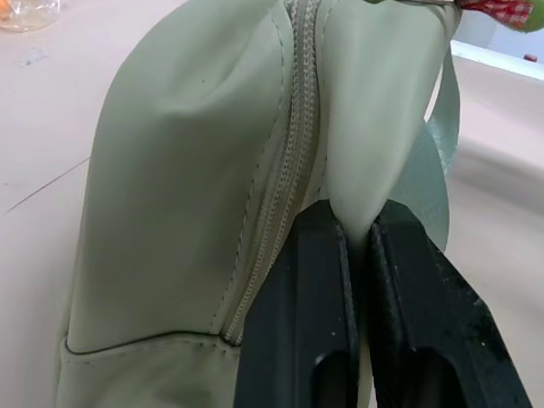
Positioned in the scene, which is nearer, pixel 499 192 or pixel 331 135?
pixel 331 135

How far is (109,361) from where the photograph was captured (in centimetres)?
11.9

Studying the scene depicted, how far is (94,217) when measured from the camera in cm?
10.3

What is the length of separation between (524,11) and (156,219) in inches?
4.20

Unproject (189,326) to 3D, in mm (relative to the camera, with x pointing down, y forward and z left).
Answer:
(30, 115, 20)

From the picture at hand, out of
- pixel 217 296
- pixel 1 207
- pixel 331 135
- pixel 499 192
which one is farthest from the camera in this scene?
pixel 499 192

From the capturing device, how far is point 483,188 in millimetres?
354

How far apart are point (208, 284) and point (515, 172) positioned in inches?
14.21

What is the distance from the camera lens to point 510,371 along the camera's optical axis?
0.187 ft

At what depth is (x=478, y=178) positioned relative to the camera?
1.195ft

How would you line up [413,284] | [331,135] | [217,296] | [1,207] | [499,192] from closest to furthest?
[413,284], [331,135], [217,296], [1,207], [499,192]

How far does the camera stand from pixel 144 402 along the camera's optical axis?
0.127 meters

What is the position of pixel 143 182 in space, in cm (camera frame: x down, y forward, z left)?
(-0.5, 9.9, 2.7)

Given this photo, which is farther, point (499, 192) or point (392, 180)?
point (499, 192)

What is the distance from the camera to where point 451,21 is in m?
0.107

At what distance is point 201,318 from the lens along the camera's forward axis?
4.47 inches

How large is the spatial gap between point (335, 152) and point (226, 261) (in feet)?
0.131

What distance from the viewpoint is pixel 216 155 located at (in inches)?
3.87

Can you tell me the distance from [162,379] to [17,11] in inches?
18.02

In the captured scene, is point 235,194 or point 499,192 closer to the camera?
point 235,194

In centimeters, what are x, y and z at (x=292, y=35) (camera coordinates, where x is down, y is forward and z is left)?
(-3.7, 9.7, -0.5)

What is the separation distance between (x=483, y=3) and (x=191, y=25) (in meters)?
0.074

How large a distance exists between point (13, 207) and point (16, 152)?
0.057m
